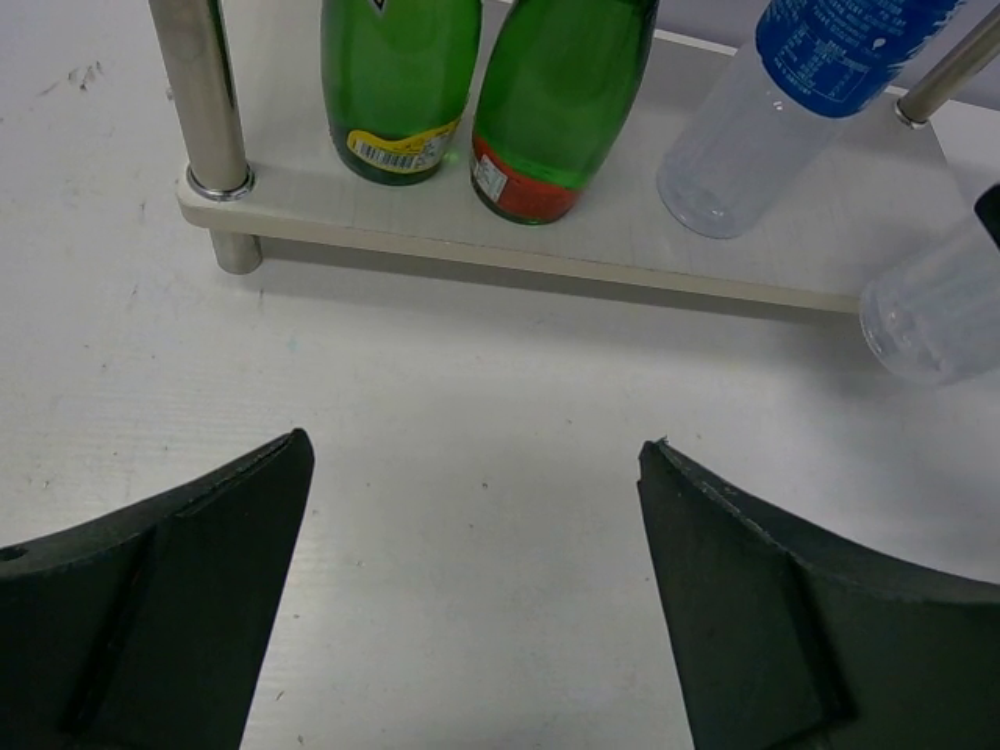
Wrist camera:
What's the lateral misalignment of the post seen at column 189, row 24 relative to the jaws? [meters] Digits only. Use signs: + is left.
0.105
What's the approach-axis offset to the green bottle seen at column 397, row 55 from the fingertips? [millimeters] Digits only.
176
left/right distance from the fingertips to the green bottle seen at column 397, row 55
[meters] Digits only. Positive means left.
0.037
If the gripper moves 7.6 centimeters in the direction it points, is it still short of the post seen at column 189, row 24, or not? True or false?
True.
